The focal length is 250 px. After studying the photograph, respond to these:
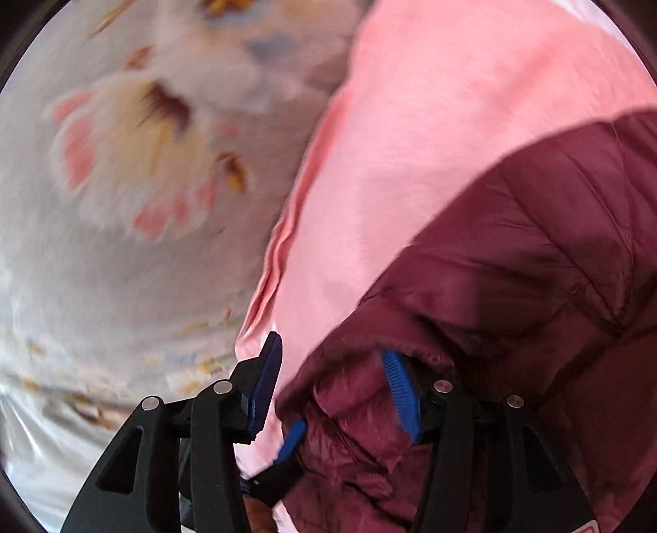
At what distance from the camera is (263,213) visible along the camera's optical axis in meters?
0.31

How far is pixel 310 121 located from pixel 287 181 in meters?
0.08

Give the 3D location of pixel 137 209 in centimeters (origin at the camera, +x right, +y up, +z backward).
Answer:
(-19.4, 6.6, -19.6)

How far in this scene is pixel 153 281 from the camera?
27.6 cm

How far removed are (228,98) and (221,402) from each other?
0.23 m

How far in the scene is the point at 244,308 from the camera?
1.458ft

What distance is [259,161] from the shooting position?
0.25m

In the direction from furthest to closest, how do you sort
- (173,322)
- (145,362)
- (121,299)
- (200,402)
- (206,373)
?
(206,373) → (145,362) → (173,322) → (121,299) → (200,402)

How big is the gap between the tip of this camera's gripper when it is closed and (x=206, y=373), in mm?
566

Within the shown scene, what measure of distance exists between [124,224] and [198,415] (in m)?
0.24

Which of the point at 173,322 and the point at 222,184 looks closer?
the point at 222,184

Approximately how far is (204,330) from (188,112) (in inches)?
15.06

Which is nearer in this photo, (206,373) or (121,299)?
(121,299)

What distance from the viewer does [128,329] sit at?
319mm

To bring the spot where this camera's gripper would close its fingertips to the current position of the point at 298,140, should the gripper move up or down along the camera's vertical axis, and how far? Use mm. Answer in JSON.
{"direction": "up", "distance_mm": 187}

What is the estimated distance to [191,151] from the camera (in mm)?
193

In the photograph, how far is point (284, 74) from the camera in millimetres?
189

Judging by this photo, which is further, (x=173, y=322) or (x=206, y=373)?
(x=206, y=373)

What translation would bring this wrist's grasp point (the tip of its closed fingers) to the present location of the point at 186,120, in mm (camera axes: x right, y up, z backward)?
(-128, 174, -39)

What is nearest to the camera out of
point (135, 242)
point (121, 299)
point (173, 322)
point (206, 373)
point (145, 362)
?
point (135, 242)

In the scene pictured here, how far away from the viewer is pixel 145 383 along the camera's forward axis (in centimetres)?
47.0

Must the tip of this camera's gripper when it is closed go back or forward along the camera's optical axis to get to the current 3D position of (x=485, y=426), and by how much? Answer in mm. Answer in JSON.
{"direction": "back", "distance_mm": 71}

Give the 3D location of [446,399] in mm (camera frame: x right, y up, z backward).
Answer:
(36, -38, -66)

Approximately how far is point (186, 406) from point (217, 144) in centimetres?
22.5

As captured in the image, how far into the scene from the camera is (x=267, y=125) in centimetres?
22.2

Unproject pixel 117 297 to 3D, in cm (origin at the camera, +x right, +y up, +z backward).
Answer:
(-29.1, -3.0, -25.8)

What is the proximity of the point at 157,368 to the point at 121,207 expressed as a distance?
429mm
